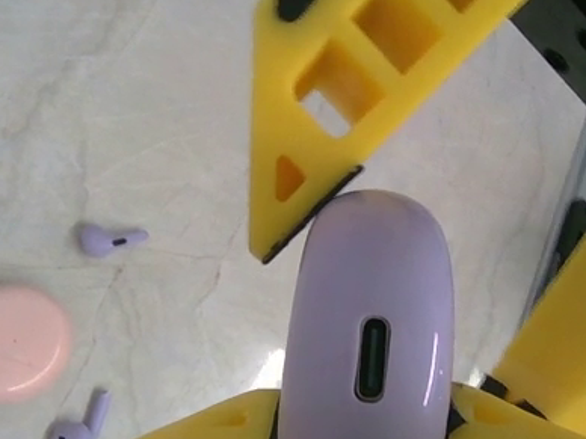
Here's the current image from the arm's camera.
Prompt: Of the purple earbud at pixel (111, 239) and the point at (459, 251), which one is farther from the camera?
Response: The point at (459, 251).

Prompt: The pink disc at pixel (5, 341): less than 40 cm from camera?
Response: Yep.

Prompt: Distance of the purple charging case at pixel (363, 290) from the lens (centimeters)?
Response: ~6.8 cm.

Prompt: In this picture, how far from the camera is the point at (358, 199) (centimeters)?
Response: ~7.8 cm.

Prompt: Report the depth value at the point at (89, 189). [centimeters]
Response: ~31.0 cm.

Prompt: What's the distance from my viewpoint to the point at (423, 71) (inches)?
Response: ~3.0 in.

